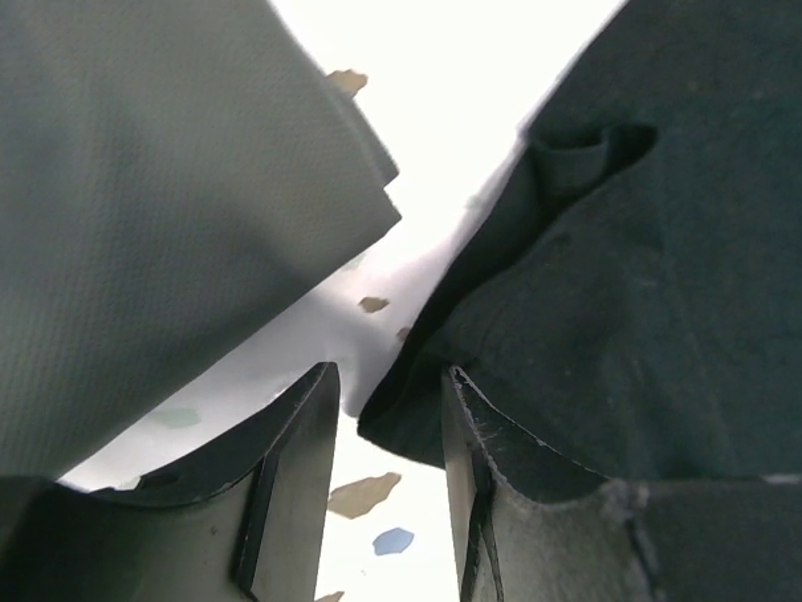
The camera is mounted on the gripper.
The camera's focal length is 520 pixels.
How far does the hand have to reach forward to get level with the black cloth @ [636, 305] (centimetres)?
4.3 centimetres
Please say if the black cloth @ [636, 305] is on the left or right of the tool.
right
